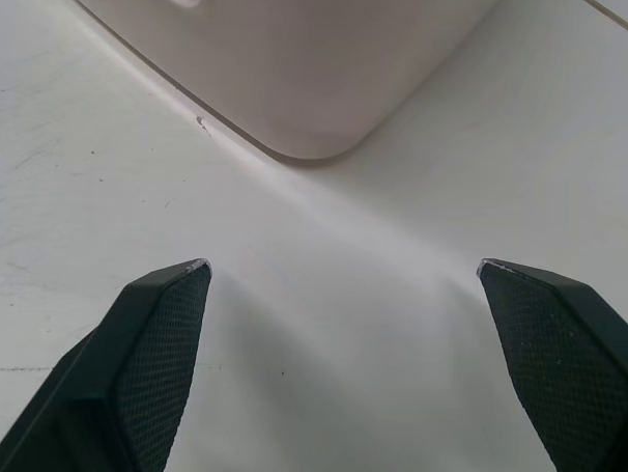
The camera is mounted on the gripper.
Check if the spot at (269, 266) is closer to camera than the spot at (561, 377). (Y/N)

N

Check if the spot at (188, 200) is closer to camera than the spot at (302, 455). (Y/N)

N

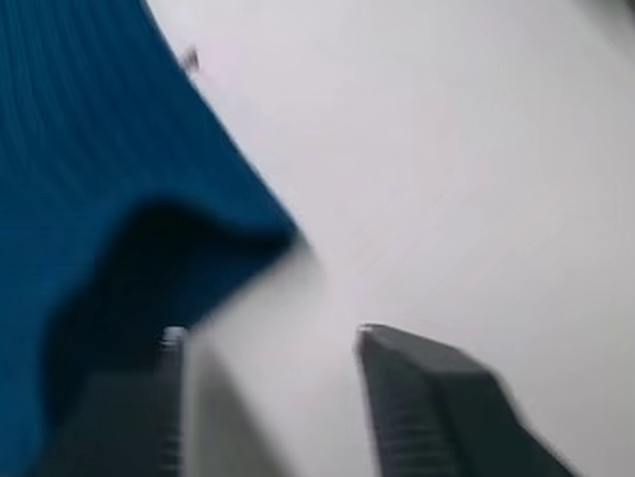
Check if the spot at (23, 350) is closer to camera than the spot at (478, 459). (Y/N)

N

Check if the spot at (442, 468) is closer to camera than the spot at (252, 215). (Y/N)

Y

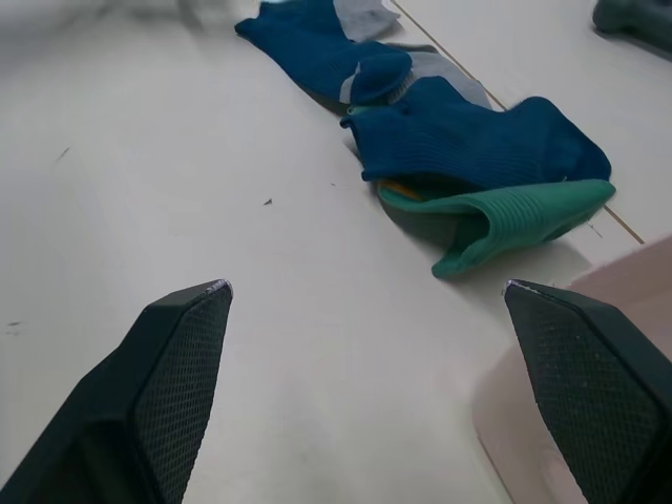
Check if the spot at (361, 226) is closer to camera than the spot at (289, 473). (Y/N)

N

